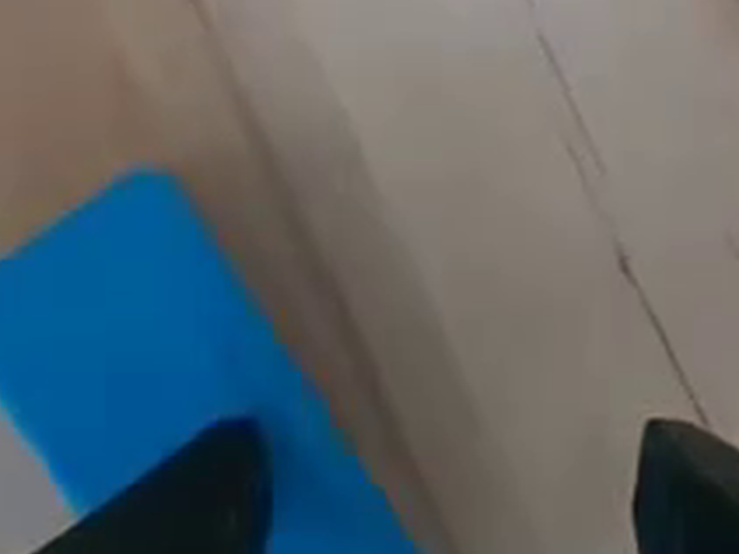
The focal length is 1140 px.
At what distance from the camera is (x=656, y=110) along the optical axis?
0.122m

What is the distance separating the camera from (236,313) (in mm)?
105

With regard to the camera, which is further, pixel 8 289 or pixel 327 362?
pixel 327 362

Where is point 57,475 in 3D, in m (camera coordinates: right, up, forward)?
(-0.029, -0.019, 0.106)

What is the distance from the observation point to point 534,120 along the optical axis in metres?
0.122

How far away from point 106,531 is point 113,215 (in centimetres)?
3.5

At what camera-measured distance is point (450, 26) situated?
12.1 centimetres

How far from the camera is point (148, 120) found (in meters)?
0.122

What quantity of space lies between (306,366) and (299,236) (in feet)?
0.047

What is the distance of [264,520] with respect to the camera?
10.0 cm

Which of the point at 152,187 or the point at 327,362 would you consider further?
the point at 327,362

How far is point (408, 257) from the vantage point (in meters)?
0.124

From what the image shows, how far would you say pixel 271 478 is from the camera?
10.5 centimetres

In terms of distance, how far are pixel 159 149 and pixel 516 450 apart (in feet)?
0.168

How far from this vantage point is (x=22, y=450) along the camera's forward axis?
12.6cm

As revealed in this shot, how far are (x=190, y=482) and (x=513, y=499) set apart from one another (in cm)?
5.0

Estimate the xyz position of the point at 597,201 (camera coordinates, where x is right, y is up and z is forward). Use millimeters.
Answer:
(24, 8, 123)

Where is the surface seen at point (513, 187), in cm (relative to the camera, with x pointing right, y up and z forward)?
(1.5, 1.0, 12.3)

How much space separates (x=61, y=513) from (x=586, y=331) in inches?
2.45
